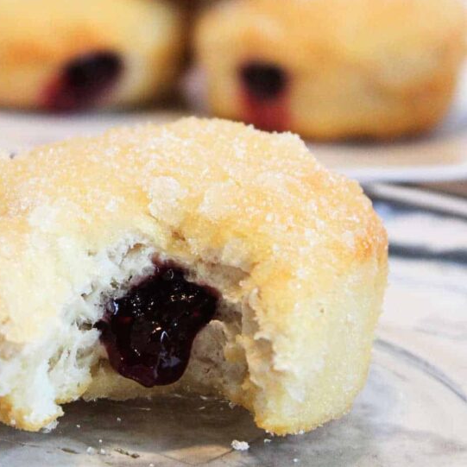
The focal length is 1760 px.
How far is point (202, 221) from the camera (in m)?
0.271
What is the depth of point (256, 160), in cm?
28.5
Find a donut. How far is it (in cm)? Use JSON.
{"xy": [152, 278], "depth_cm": 27.7}
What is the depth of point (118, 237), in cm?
27.1
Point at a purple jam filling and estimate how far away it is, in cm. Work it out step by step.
Location: (156, 326)
Edges: (120, 373), (192, 281)
Size in the image = sqrt((192 - 120)^2 + (373 - 281)^2) = 117 px
True size ≈ 1.8 cm
Distance from the camera = focal length * true size / size in the image = 1760 * 1.8 / 117 = 27.1 cm
